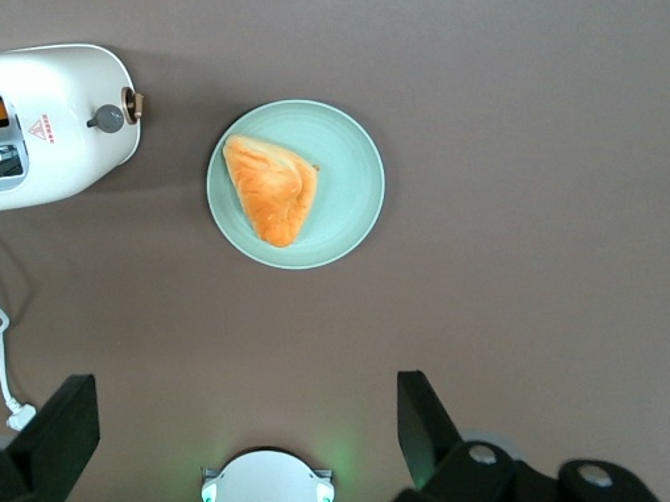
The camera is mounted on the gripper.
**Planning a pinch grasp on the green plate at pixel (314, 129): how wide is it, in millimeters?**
About 198 mm across.

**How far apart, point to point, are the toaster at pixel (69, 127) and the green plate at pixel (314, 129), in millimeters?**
Straight line: 255 mm.

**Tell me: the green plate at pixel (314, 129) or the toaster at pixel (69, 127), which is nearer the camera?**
The toaster is in front.

